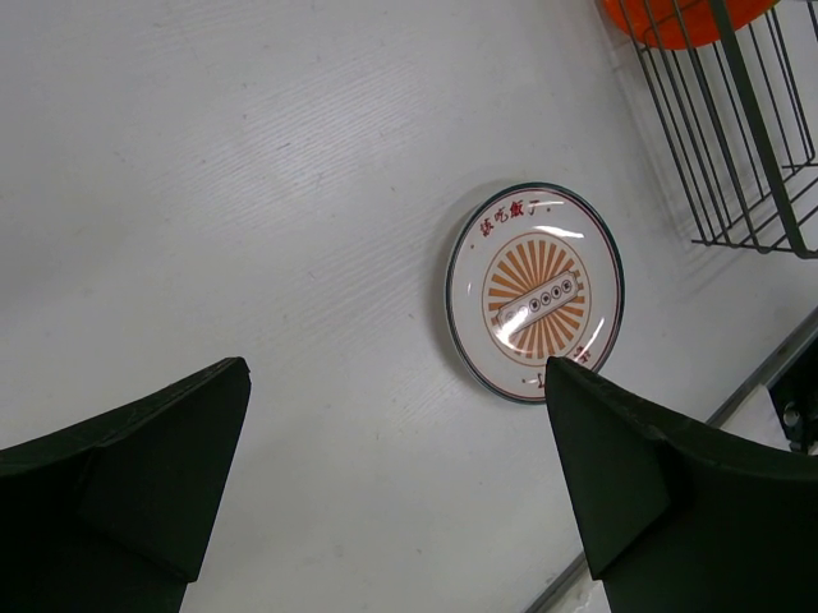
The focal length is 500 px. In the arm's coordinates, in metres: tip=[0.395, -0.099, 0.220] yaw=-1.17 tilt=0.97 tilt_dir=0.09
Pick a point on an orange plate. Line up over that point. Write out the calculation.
Orange plate: pixel (662, 18)
Spot straight below the gripper: (285, 342)
Error right in the image ≈ 0.298 m
Error up in the image ≈ 0.260 m
Image right, in the arm's axes = (cos(yaw), sin(yaw)) = (cos(-1.17), sin(-1.17)) = (0.390, -0.921)
Image up, in the arm's axes = (-sin(yaw), cos(yaw)) = (0.921, 0.390)
Move = error right × image right + error up × image up = 0.298 × (0.390, -0.921) + 0.260 × (0.921, 0.390) = (0.356, -0.173) m
Goal = tip + move = (0.395, -0.099) + (0.356, -0.173) = (0.751, -0.272) m
Distance to move = √(0.356² + (-0.173)²) = 0.396 m
Lined up to begin with (within 0.02 m)? 0.396 ≥ 0.02, so no
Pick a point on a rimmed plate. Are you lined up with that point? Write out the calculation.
Rimmed plate: pixel (534, 284)
Spot straight below the gripper: (285, 342)
Error right in the image ≈ 0.203 m
Error up in the image ≈ 0.042 m
Image right, in the arm's axes = (cos(yaw), sin(yaw)) = (cos(-1.17), sin(-1.17)) = (0.390, -0.921)
Image up, in the arm's axes = (-sin(yaw), cos(yaw)) = (0.921, 0.390)
Move = error right × image right + error up × image up = 0.203 × (0.390, -0.921) + 0.042 × (0.921, 0.390) = (0.118, -0.171) m
Goal = tip + move = (0.395, -0.099) + (0.118, -0.171) = (0.513, -0.270) m
Distance to move = √(0.118² + (-0.171)²) = 0.208 m
Lined up (within 0.02 m)? 0.208 ≥ 0.02, so no
